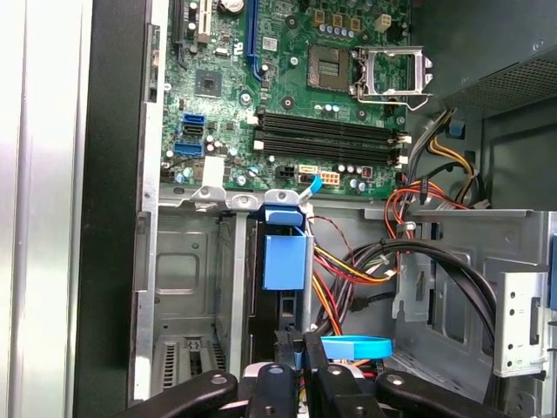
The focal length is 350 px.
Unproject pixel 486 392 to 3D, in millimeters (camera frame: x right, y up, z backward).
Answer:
(140, -120, -228)

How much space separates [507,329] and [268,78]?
265 mm

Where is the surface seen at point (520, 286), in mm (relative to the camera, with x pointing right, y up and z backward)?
(144, -43, -203)

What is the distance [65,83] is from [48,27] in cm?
4.6

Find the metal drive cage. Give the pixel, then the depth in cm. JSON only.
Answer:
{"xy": [187, 287], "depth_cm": 30.8}

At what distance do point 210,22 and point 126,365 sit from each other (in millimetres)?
267

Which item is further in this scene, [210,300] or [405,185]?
[405,185]

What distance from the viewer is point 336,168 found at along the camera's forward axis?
32.3 centimetres

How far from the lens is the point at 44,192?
0.917 ft

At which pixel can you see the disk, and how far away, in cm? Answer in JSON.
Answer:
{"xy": [285, 261], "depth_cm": 16.9}

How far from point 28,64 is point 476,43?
36.7 cm

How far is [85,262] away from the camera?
129mm

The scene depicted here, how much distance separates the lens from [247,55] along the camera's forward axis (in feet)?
0.985

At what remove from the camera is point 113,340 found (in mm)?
132

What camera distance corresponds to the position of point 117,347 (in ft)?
0.434

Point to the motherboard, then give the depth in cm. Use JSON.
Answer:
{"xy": [287, 78], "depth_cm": 31.9}

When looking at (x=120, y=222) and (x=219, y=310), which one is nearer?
(x=120, y=222)

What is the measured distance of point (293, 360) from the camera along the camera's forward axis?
13.5 centimetres

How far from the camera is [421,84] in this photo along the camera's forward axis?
0.329 metres

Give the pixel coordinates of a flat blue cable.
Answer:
(357, 347)

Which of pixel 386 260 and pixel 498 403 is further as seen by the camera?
pixel 386 260
